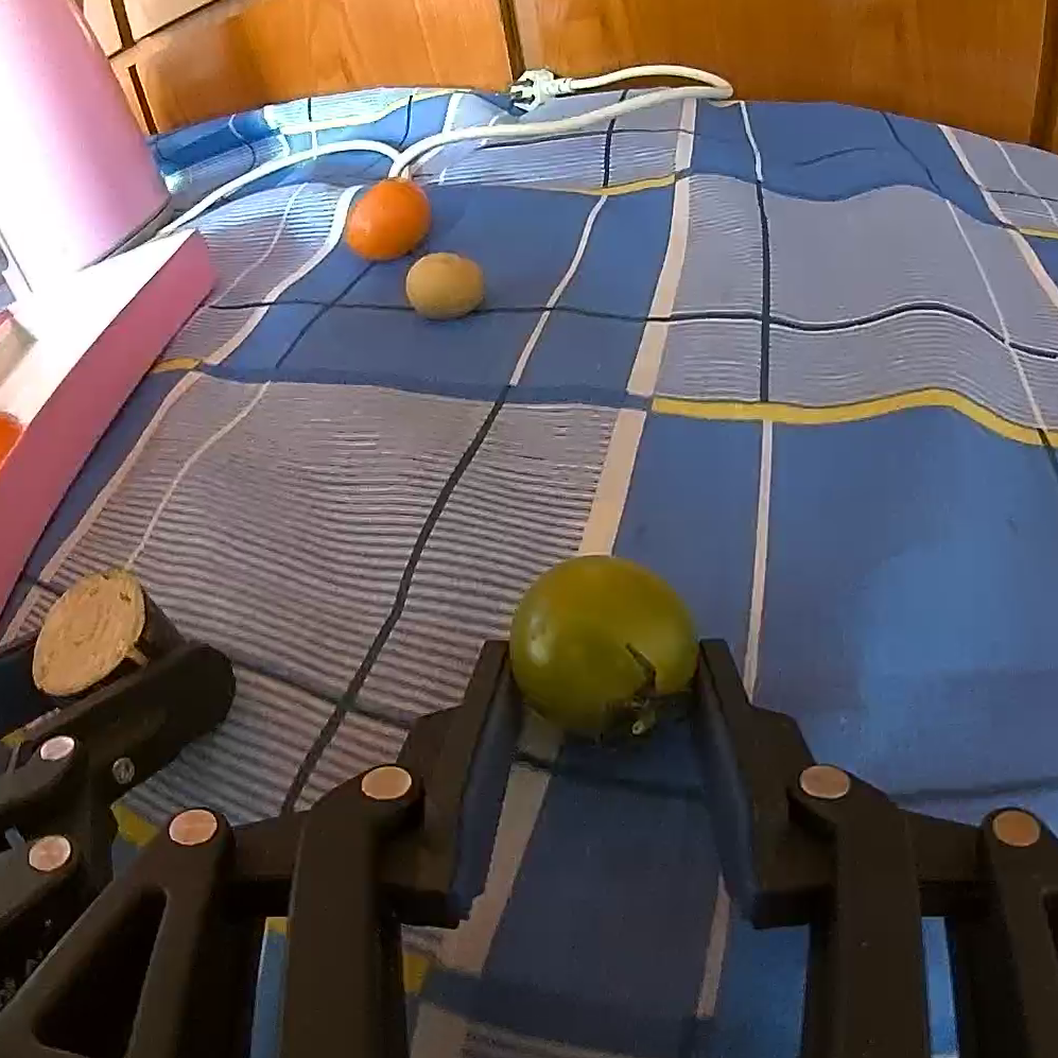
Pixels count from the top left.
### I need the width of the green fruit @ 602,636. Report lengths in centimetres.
2.9 cm.

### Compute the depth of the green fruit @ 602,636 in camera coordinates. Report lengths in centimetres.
10.4 cm.

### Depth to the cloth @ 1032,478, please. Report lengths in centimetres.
15.4 cm.

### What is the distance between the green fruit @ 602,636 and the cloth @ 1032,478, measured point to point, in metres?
0.132 m.

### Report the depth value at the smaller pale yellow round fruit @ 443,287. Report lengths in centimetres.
22.4 cm.

